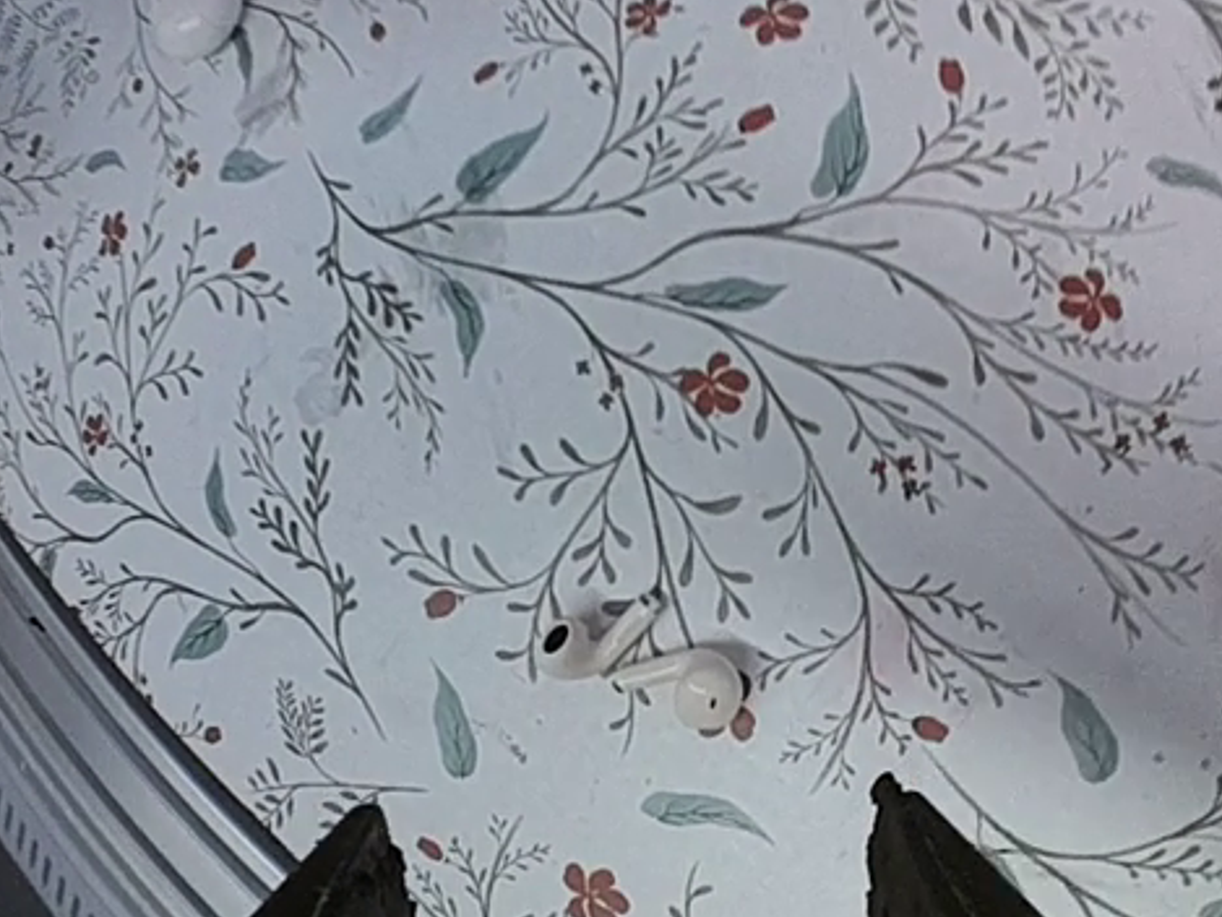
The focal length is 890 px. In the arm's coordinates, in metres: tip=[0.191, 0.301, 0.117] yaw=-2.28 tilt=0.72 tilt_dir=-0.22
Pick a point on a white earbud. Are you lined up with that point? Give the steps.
White earbud: pixel (710, 694)
Spot straight below the gripper: (810, 697)
Gap right in the image ≈ -0.023 m
Gap up in the image ≈ 0.002 m
Image right, in the arm's axes = (cos(yaw), sin(yaw)) = (cos(-2.28), sin(-2.28)) = (-0.651, -0.759)
Image up, in the arm's axes = (-sin(yaw), cos(yaw)) = (0.759, -0.651)
Move = gap right × image right + gap up × image up = -0.023 × (-0.651, -0.759) + 0.002 × (0.759, -0.651) = (0.016, 0.016) m
New position = tip + move = (0.191, 0.301) + (0.016, 0.016) = (0.207, 0.317) m
Length of the move = √(0.016² + 0.016²) = 0.023 m
Lined up (within 0.02 m)? 0.023 ≥ 0.02, so no
